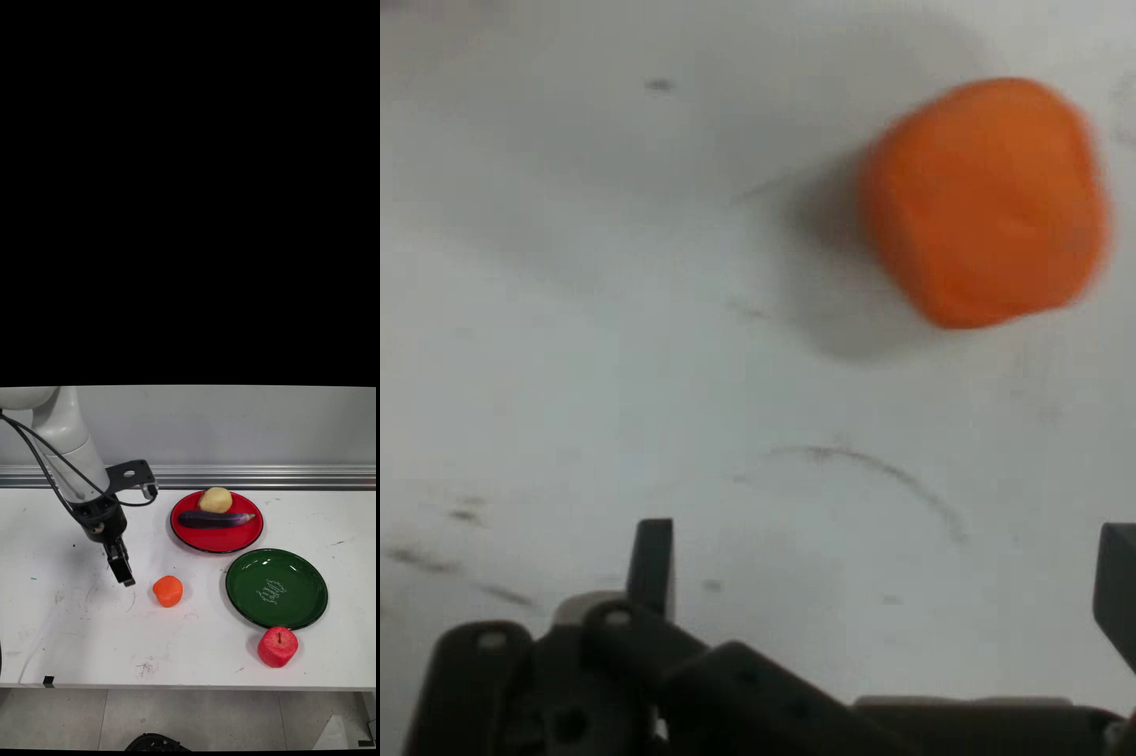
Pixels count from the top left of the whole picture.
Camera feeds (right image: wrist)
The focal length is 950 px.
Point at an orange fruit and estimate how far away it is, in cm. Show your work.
Position in the image: (988, 197)
Opposite edges: (868, 235), (1101, 171)
Span in pixels = sqrt((1101 - 868)**2 + (235 - 171)**2) = 242 px
Real span ~ 6.0 cm
Depth = focal length * real span / span in pixels = 950 * 6.0 / 242 = 23.6 cm
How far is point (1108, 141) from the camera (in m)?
0.289
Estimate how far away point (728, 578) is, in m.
0.310
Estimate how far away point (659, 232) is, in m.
0.289
